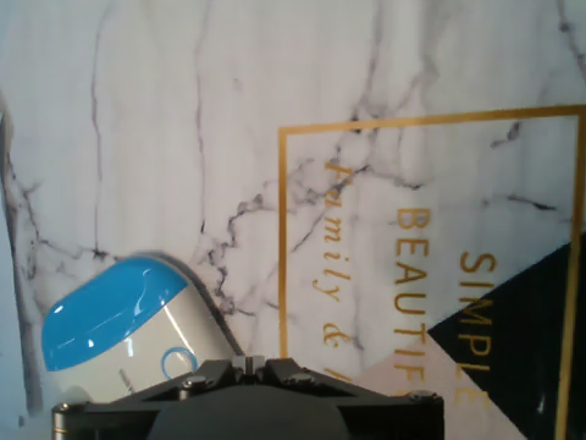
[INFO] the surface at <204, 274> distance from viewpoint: 15.5 inches.
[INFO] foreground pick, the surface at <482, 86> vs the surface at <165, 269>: The surface at <482, 86>.
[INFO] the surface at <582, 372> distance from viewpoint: 12.7 inches.
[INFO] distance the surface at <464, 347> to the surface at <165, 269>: 8.0 inches.
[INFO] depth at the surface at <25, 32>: 16.1 inches.
